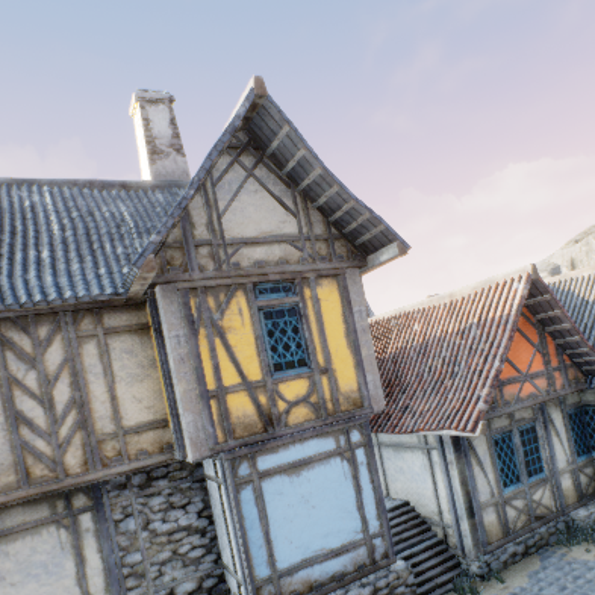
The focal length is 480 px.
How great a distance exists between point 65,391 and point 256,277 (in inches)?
149

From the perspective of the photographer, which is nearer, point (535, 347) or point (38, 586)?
point (38, 586)

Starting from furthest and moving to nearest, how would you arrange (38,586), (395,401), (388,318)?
(388,318), (395,401), (38,586)

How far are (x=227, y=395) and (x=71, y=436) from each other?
2616 millimetres

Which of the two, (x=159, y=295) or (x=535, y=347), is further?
(x=535, y=347)

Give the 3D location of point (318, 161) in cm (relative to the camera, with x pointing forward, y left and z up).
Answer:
(907, -41, 236)

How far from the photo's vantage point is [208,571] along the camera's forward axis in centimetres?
889

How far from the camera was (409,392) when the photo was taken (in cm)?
1151

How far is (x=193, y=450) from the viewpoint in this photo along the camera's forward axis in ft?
26.1

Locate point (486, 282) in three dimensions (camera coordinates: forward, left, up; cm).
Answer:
(1125, -446, 31)

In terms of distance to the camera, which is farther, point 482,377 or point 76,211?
point 76,211

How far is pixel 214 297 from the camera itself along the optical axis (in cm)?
876

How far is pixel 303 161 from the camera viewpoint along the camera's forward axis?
930 cm

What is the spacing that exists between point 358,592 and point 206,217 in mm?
7354

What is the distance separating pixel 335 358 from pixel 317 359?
407 millimetres

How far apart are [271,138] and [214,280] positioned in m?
2.86

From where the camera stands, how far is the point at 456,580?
9.14 m

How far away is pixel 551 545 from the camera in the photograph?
1019cm

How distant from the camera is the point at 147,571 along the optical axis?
27.8ft

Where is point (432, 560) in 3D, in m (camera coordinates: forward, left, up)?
(9.78, -2.97, -5.80)

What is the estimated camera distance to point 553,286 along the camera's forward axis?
1455 cm

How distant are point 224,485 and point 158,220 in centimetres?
574

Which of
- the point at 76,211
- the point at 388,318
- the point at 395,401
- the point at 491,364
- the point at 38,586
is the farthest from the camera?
the point at 388,318
